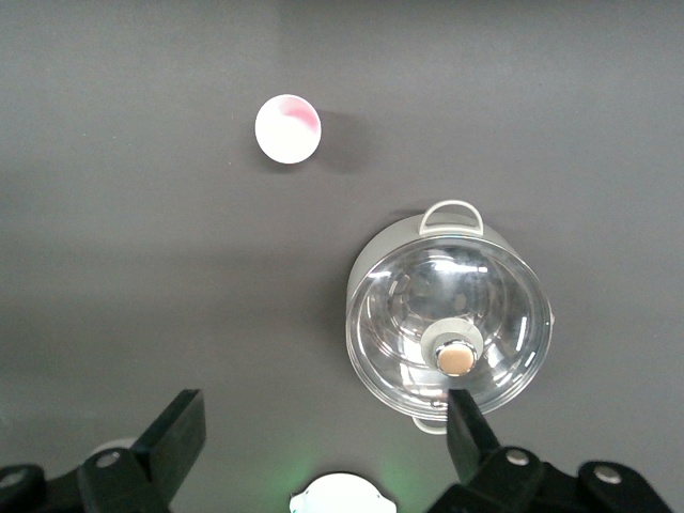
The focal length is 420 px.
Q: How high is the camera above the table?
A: The camera is at 57.9 cm.
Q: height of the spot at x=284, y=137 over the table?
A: It's 2.4 cm up.
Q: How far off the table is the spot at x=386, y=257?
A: Its height is 13.0 cm.
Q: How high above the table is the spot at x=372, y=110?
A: Its height is 0.0 cm.
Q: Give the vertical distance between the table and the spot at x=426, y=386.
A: It's 11.8 cm up.
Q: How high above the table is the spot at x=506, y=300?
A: It's 5.8 cm up.
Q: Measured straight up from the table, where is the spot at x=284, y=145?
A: Its height is 3.6 cm.
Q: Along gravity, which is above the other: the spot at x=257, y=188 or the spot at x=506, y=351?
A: The spot at x=506, y=351 is higher.
